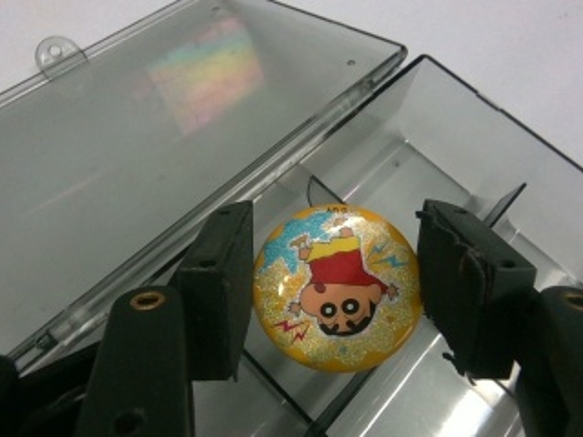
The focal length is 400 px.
Which is nearest the camera out of the spot at (474, 257) and the spot at (40, 297)? Tell me briefly.
It's the spot at (474, 257).
Where in the image do you see a round yellow glitter badge, and how far from the camera (in millimetres)?
(337, 290), 89 millimeters
The spot at (102, 77) — depth (millimetres)? Tell me briefly.
Close to 187 millimeters.
Point to the open lid, then give the depth in millimetres.
(97, 137), 174 millimeters
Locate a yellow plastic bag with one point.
I can't answer that: there isn't a yellow plastic bag in the photo.
